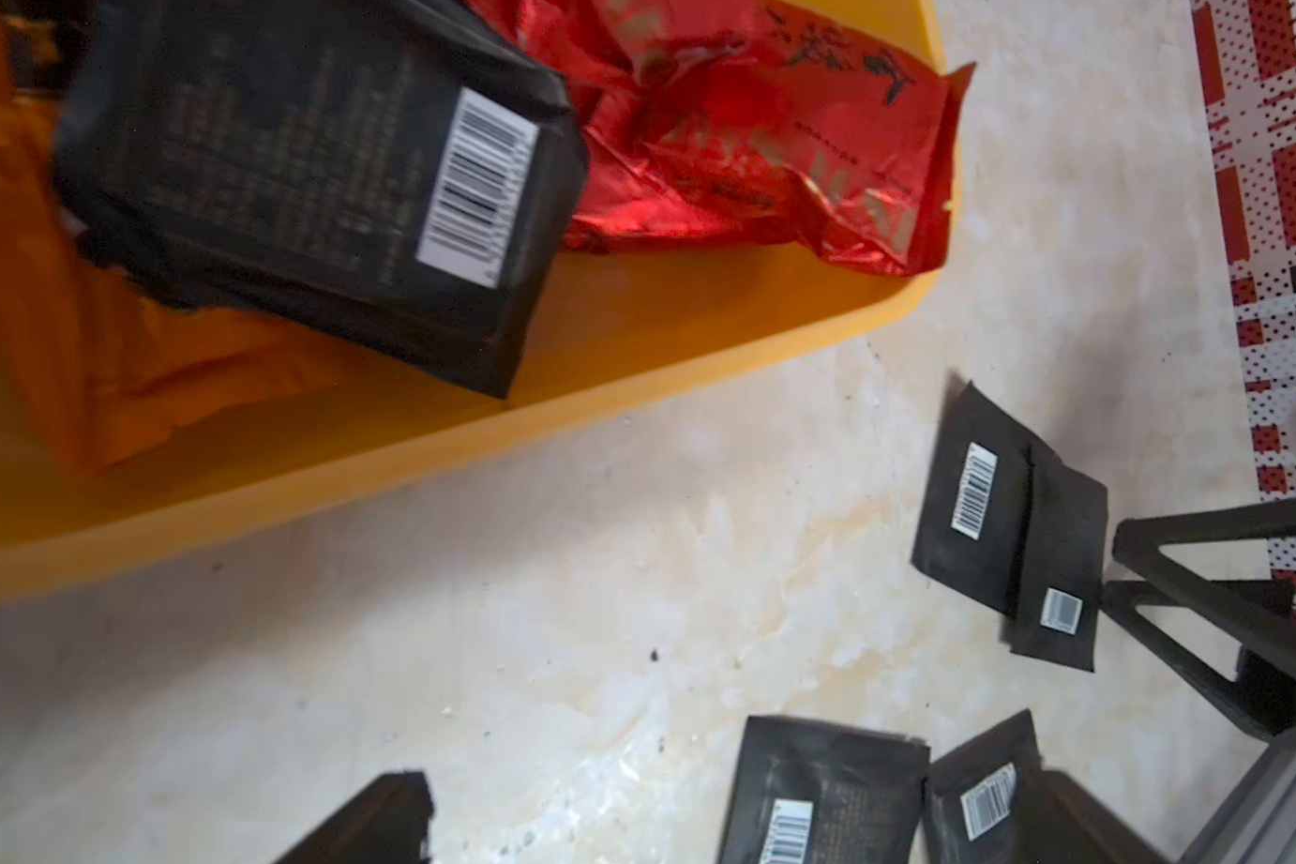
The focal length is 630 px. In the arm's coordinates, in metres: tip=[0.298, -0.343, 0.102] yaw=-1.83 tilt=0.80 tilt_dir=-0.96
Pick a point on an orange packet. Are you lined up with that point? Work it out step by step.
Orange packet: pixel (119, 380)
Where the gripper would land if lowered vertically: (531, 682)
Error right in the picture ≈ -0.083 m
Error up in the picture ≈ 0.064 m
Picture right, in the arm's axes = (cos(yaw), sin(yaw)) = (cos(-1.83), sin(-1.83)) = (-0.256, -0.967)
Picture up, in the arm's axes = (-sin(yaw), cos(yaw)) = (0.967, -0.256)
Move = error right × picture right + error up × picture up = -0.083 × (-0.256, -0.967) + 0.064 × (0.967, -0.256) = (0.083, 0.064) m
Target = tip + move = (0.298, -0.343) + (0.083, 0.064) = (0.381, -0.279) m
Length of the move = √(0.083² + 0.064²) = 0.105 m
Lined up (within 0.02 m)? 0.105 ≥ 0.02, so no
